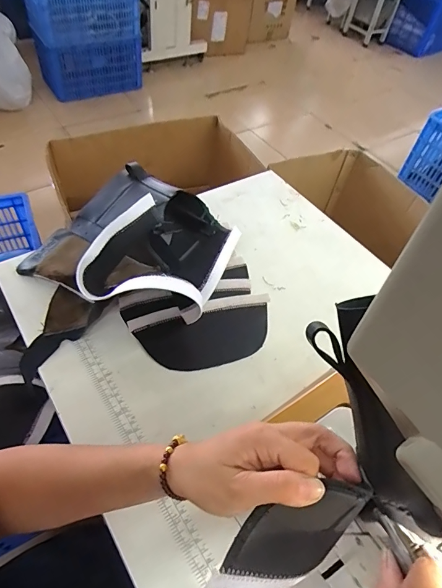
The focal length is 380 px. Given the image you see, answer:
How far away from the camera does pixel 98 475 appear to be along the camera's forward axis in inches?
10.95

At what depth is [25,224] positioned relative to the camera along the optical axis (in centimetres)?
120.3

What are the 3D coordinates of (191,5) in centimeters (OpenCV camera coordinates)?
(-18.4, -175.4, 242.3)

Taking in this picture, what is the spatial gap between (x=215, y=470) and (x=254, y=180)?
60.5cm

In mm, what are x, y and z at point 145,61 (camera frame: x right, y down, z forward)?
(-479, -1461, 2463)

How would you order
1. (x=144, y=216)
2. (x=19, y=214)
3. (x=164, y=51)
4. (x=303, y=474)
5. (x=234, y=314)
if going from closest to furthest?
(x=303, y=474) → (x=144, y=216) → (x=234, y=314) → (x=19, y=214) → (x=164, y=51)

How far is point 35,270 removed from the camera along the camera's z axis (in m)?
0.507

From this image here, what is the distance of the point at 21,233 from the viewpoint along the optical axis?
4.131ft

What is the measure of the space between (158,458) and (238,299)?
11.65 inches

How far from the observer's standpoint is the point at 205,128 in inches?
44.95

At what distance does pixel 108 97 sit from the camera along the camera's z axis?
2328 millimetres

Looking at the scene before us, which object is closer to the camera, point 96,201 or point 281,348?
point 281,348

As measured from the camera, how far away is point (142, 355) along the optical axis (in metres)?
0.473

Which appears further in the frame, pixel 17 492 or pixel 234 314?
pixel 234 314

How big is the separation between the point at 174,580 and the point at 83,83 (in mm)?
2533

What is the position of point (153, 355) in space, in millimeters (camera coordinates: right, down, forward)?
(-85, 79, 471)

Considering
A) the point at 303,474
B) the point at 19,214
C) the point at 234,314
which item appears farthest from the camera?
the point at 19,214

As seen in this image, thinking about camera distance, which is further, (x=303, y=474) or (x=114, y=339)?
(x=114, y=339)

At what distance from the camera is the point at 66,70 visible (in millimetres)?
2157

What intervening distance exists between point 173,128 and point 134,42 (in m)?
1.614

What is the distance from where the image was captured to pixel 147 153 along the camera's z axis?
1.150m

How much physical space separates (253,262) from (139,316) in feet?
0.669

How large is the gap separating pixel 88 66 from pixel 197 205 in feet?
7.023
